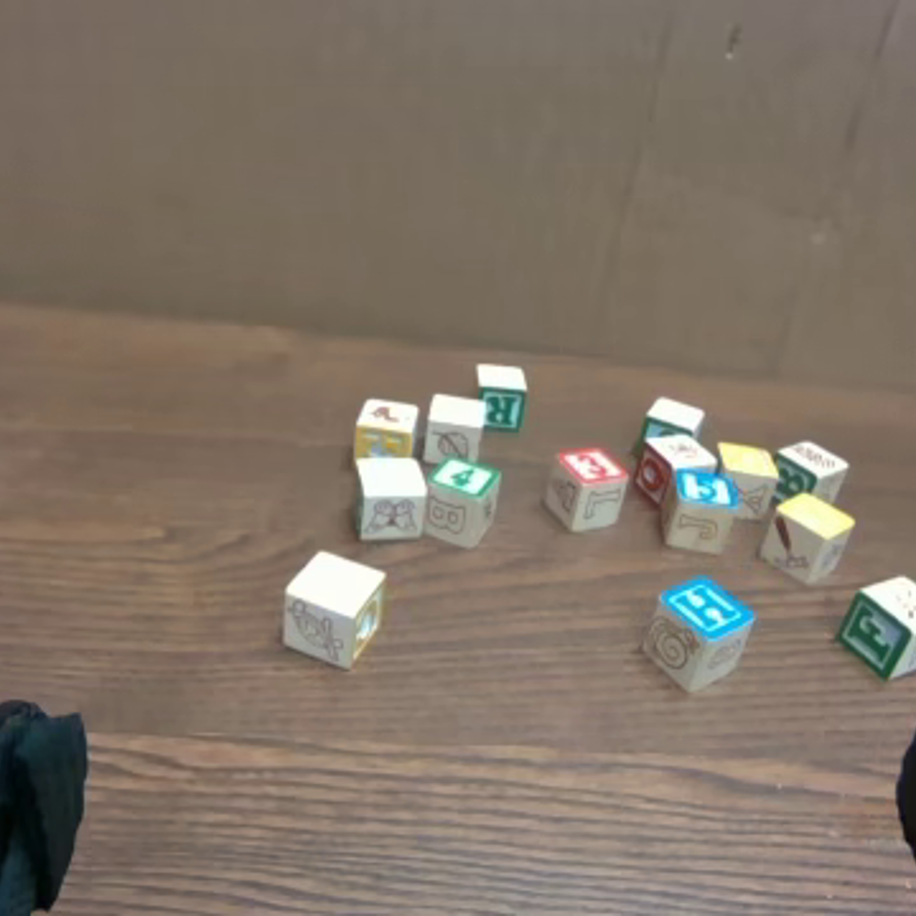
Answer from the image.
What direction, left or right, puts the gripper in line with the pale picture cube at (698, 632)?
Right.
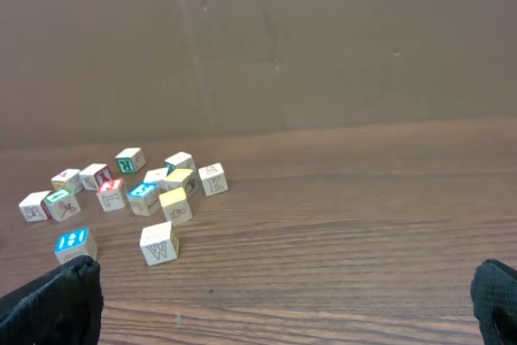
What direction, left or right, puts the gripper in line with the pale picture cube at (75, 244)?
Left.
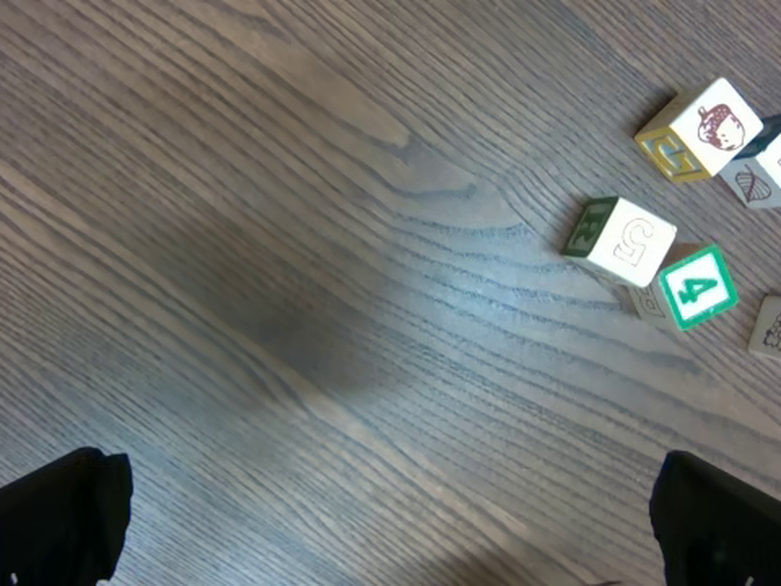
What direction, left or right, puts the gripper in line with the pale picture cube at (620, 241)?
Right.
